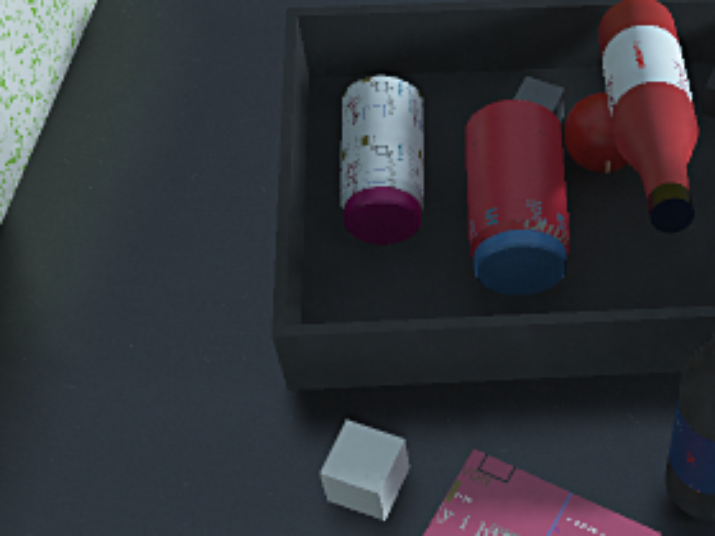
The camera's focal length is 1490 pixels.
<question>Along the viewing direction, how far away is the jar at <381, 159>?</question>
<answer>111.5 centimetres</answer>
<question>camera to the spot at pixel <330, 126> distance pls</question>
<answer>121.8 centimetres</answer>
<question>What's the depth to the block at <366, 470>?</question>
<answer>99.8 centimetres</answer>
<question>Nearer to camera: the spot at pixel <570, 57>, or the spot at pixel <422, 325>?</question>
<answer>The spot at pixel <422, 325></answer>
